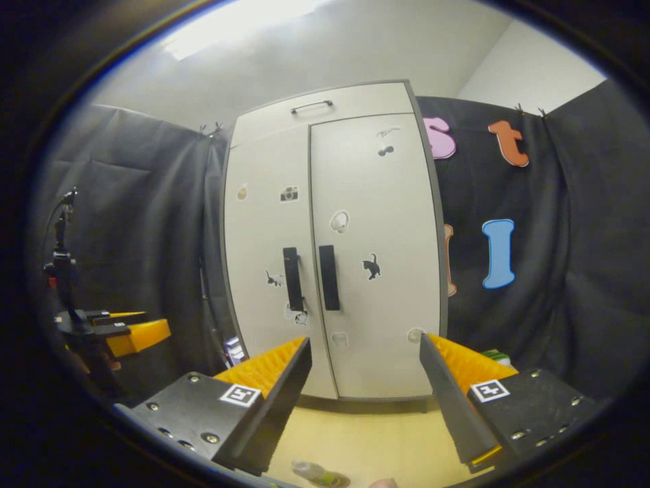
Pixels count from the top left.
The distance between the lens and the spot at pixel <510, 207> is 26.5 inches.
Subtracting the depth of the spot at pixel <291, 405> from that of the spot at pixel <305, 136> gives 15.5 inches.
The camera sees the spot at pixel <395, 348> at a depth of 17.1 inches.
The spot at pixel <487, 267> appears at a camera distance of 28.2 inches.
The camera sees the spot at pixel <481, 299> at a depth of 28.7 inches.
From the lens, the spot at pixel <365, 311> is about 17.7 inches away.
